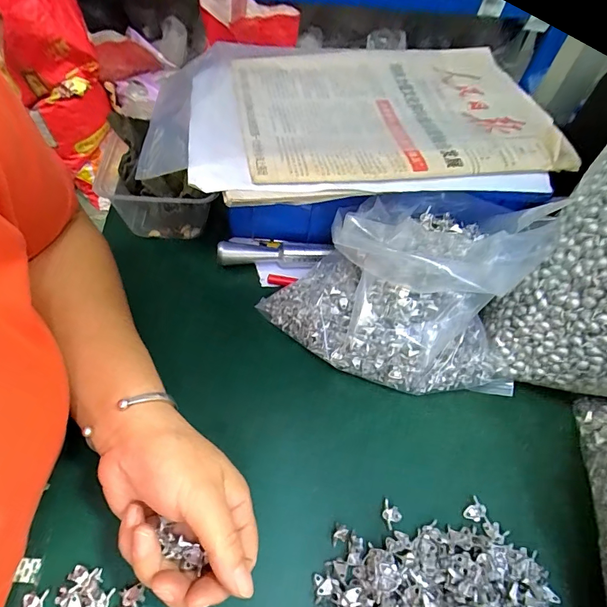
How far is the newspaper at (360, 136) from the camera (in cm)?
36.9
